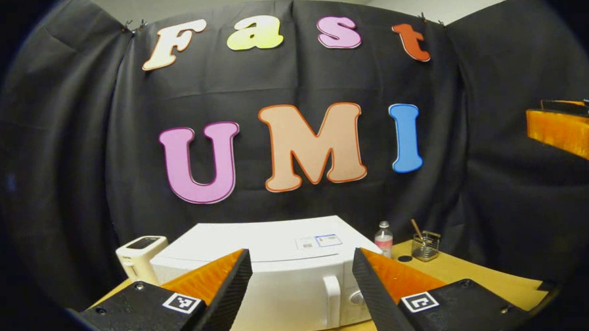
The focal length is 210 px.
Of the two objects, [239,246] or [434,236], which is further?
[434,236]

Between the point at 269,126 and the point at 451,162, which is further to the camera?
the point at 451,162

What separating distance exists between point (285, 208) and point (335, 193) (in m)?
0.17

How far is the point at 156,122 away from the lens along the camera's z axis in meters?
0.64

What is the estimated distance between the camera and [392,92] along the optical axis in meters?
0.70

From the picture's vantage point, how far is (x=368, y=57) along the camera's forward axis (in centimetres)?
70.0

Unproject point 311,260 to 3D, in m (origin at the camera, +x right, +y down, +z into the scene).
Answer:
(0.026, 0.169, 0.297)

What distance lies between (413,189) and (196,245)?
740 mm

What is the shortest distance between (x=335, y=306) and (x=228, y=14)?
3.951 feet

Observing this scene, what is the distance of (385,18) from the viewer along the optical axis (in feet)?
2.33

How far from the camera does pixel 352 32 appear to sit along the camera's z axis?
0.71 metres

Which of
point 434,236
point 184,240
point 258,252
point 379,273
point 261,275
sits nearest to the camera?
point 379,273

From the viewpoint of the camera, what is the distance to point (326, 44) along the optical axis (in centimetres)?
70.0

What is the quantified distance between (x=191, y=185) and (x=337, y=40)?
84.1cm

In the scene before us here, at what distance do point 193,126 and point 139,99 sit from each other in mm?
311

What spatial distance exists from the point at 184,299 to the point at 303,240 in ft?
1.06

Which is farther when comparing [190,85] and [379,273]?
[190,85]

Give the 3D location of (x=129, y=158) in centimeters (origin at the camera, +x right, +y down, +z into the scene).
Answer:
(-63.3, -2.3, 61.9)

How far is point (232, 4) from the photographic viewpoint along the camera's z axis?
697mm

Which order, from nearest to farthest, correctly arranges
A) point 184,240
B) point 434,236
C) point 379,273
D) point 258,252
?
1. point 379,273
2. point 258,252
3. point 184,240
4. point 434,236

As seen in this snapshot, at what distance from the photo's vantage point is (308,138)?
2.142 feet

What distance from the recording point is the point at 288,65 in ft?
2.23

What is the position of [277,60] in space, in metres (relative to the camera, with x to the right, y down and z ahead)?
(-0.066, -0.439, 0.684)
